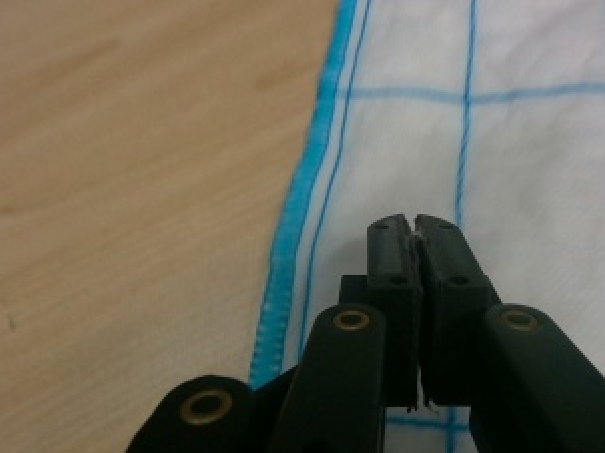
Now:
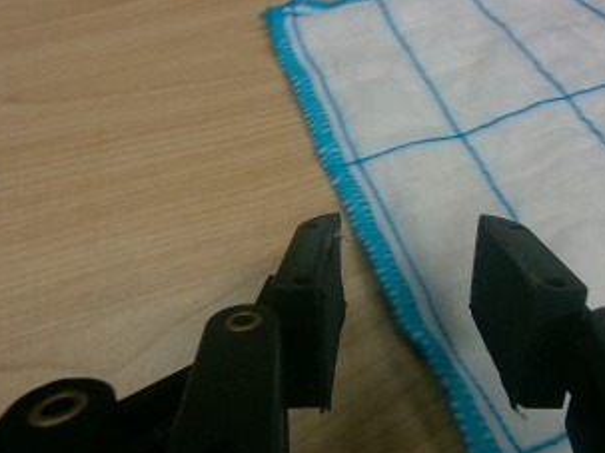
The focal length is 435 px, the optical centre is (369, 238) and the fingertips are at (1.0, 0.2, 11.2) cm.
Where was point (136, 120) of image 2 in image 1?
[141, 207]
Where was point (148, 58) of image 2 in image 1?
[136, 124]
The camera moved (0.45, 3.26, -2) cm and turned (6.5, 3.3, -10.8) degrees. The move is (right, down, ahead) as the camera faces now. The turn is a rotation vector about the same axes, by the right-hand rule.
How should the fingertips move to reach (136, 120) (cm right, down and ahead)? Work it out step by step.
In image 1: (141, 207)
Lens distortion: small
With the camera's turn undone = (141, 207) rotated by (-6.5, -3.3, 10.8) degrees = (116, 210)
Parallax in y = 210 - 120 = 90 px
Pixels from centre = 210 - 238 = -28 px
Depth = (focal length × move down - pixels from centre × move ahead) / parallax = (435 × 3.26 - (-28) × (-2)) / 90 = (1418.1 - 56) / 90 = 1362.1 / 90 = 15.1 cm
Right of the camera = (x - centre x) × depth / focal length = (136 - 369) × 15.1 / 435 = -8.1 cm
Down from the camera = (y - centre y) × depth / focal length = (120 - 238) × 15.1 / 435 = -4.1 cm
From the fingertips = (right, down, depth) - fingertips = (-8.1, -4.1, 15.1) - (1.0, 0.2, 11.2) = (-9.1, -4.3, 3.9) cm
Is that point where the fingertips would close? no
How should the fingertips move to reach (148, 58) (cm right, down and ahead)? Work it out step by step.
In image 1: (136, 124)
Lens distortion: small
With the camera's turn undone = (136, 124) rotated by (-6.5, -3.3, 10.8) degrees = (131, 129)
Parallax in y = 129 - 58 = 71 px
Pixels from centre = 129 - 238 = -109 px
Depth = (focal length × move down - pixels from centre × move ahead) / parallax = (435 × 3.26 - (-109) × (-2)) / 71 = (1418.1 - 218) / 71 = 1200.1 / 71 = 16.9 cm
Right of the camera = (x - centre x) × depth / focal length = (148 - 369) × 16.9 / 435 = -8.6 cm
Down from the camera = (y - centre y) × depth / focal length = (58 - 238) × 16.9 / 435 = -7.0 cm
From the fingertips = (right, down, depth) - fingertips = (-8.6, -7.0, 16.9) - (1.0, 0.2, 11.2) = (-9.6, -7.2, 5.7) cm
Is that point where the fingertips would close? no
